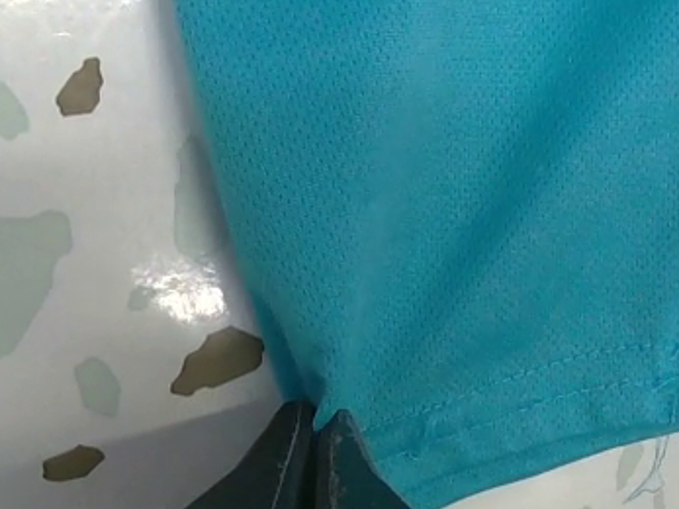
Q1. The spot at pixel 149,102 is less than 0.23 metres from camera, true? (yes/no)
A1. Yes.

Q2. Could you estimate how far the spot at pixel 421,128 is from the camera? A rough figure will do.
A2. The estimated depth of the spot at pixel 421,128 from the camera is 0.15 metres.

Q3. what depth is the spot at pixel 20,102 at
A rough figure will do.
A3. From the lens, the spot at pixel 20,102 is about 0.12 metres away.

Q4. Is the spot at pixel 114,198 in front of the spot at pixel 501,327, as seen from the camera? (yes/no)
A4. Yes.

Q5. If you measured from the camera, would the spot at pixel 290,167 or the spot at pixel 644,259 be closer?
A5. Of the spot at pixel 290,167 and the spot at pixel 644,259, the shallower in depth is the spot at pixel 290,167.

